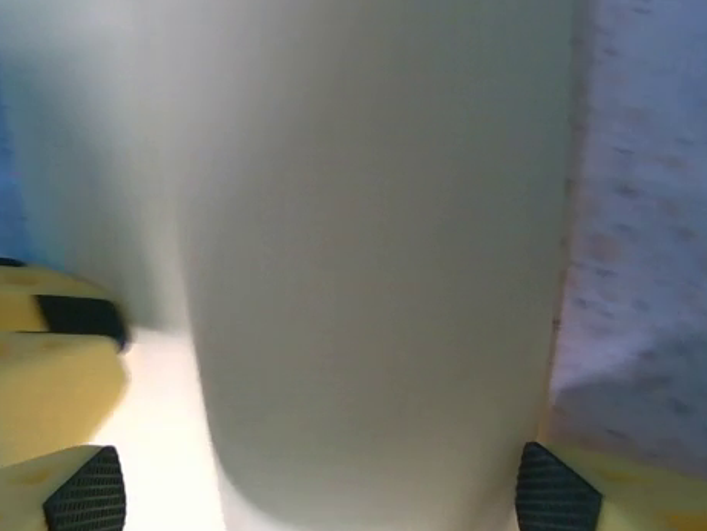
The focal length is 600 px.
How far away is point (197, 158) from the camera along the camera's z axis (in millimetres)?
127

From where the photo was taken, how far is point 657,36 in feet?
0.25

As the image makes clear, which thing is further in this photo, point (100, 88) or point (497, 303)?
point (100, 88)

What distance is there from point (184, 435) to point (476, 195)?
107mm

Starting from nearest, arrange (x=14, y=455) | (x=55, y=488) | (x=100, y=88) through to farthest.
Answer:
(x=55, y=488)
(x=14, y=455)
(x=100, y=88)

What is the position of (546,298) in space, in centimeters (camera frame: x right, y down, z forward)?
(2.9, 0.5, 9.3)

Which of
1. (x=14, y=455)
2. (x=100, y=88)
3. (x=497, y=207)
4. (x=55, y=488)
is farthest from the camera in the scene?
(x=100, y=88)

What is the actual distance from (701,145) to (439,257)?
39 mm

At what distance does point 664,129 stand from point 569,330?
0.03 metres

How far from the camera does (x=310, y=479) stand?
12.8cm

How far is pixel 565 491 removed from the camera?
0.08 meters

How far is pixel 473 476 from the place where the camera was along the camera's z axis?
10.7 centimetres

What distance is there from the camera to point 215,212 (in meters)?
0.13

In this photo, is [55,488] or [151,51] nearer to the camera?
[55,488]

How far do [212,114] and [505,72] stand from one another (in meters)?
0.06

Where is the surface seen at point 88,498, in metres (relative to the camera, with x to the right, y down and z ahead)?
(-0.036, 0.031, 0.079)

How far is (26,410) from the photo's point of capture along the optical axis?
11.4cm

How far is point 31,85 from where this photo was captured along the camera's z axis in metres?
0.16

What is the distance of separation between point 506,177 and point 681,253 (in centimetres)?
2.5

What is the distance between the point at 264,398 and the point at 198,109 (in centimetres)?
6.4

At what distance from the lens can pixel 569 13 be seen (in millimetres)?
80

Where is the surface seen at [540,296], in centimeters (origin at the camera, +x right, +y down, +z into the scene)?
(2.8, 0.5, 9.3)

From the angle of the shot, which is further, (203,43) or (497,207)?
(203,43)
